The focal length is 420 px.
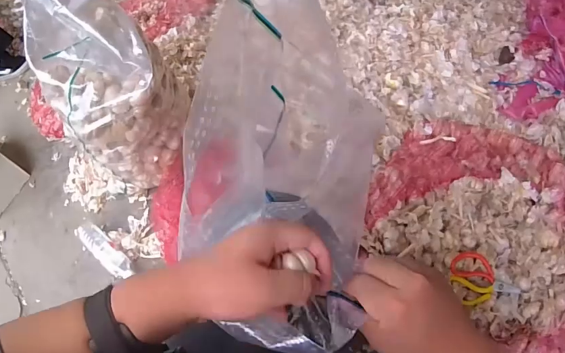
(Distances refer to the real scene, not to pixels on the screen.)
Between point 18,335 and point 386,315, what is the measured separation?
0.982 feet

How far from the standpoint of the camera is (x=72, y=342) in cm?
27.4

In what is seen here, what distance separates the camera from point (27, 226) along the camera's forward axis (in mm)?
1137

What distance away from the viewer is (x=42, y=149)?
1286 mm

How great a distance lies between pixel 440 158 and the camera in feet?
3.08

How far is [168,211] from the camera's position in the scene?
99.3 centimetres

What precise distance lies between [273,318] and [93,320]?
5.72 inches

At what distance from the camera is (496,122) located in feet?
3.30

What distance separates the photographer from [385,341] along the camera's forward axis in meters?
0.31

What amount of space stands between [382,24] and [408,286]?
1.05 metres

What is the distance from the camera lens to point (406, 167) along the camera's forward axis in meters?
0.90

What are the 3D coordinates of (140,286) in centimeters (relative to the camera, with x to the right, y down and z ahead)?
(-10.2, 8.0, 28.1)

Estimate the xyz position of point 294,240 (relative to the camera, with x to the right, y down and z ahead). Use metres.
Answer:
(0.010, 0.050, 0.324)

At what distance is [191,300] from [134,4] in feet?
5.04

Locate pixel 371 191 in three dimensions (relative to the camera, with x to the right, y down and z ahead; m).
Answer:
(0.191, 0.031, 0.879)

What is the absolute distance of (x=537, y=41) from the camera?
41.08 inches
